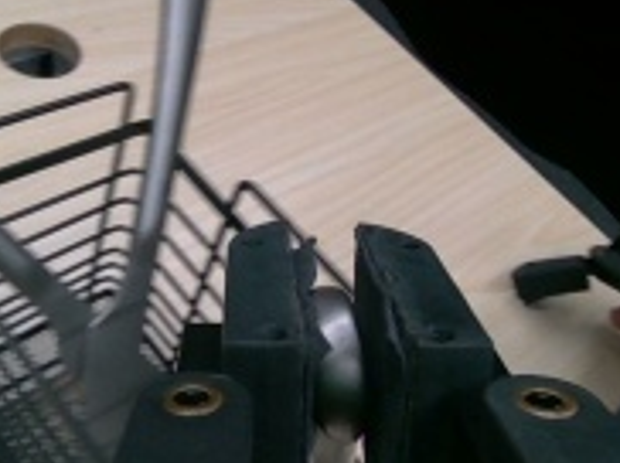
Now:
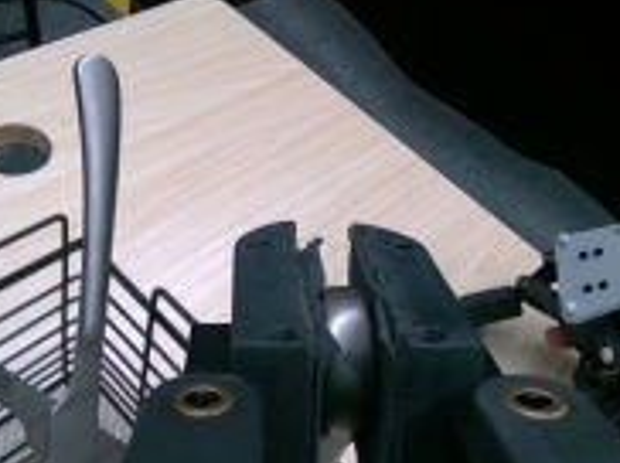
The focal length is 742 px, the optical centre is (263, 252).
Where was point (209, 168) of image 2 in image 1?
[252, 97]
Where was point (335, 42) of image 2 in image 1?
hidden
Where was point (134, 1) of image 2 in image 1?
out of view
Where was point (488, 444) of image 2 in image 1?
on the gripper
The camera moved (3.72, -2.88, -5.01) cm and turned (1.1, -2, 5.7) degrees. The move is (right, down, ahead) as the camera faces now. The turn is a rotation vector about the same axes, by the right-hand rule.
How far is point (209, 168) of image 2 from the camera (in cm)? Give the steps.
Match in image 1: (252, 97)
Lens distortion: small
Corrected for the turn = (252, 97) rotated by (-1.1, 2, -5.7) degrees = (263, 112)
Disparity in y = 112 - 168 = -56 px
Pixels from centre = 112 - 252 = -140 px
Depth = (focal length * move down - pixels from centre * move ahead) / disparity = (742 * (-2.88) - (-140) * (-5.01)) / (-56) = (-2136.96 - 701.4) / (-56) = -2838.36 / (-56) = 50.7 cm
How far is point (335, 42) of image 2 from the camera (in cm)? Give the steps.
Match in image 1: hidden, so can't triangulate
Estimated depth ≈ 159.6 cm
